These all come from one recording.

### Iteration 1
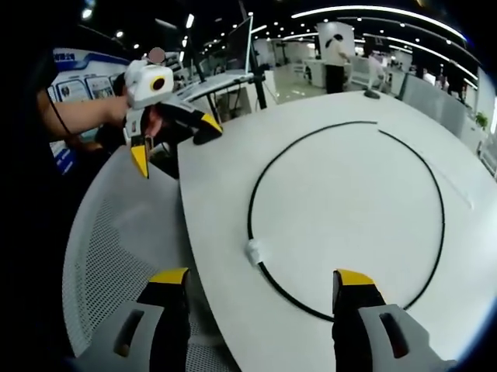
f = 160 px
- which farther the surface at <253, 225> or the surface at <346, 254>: surface at <253, 225>
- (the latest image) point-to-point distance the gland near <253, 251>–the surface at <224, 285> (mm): 61

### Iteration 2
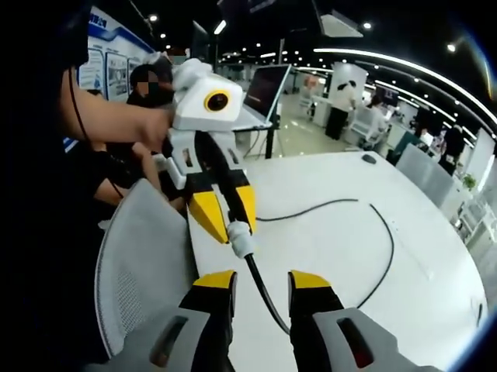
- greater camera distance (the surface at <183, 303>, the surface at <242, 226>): surface at <242, 226>

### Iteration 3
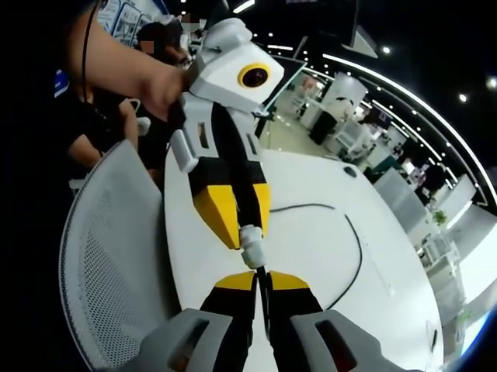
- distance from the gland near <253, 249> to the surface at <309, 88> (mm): 6027
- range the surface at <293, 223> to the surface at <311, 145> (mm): 3206
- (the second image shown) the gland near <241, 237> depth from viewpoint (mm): 134
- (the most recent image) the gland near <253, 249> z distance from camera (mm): 113

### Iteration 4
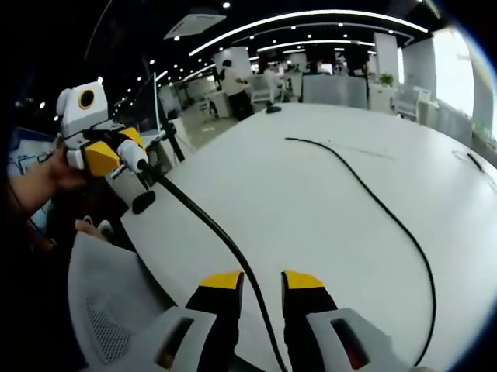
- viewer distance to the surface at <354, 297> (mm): 168
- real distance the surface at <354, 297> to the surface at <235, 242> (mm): 224
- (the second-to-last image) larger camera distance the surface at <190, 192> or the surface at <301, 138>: surface at <301, 138>

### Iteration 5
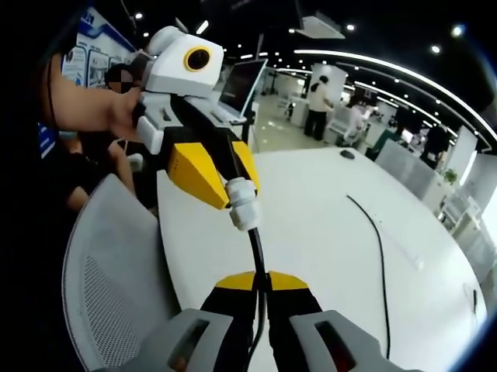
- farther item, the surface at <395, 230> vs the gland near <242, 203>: surface at <395, 230>
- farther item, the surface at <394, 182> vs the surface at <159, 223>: surface at <394, 182>
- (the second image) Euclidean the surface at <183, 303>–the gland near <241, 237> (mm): 78
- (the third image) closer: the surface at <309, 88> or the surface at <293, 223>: surface at <293, 223>
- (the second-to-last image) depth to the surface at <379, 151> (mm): 409
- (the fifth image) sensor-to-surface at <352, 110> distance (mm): 2269
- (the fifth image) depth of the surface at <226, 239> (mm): 335
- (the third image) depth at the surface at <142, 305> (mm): 163
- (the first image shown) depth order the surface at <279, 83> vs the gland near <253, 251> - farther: surface at <279, 83>
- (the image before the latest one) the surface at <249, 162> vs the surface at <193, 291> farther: surface at <249, 162>
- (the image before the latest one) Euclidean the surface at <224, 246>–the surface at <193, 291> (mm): 102
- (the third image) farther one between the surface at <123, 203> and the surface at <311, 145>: surface at <311, 145>
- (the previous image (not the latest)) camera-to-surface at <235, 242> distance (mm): 291
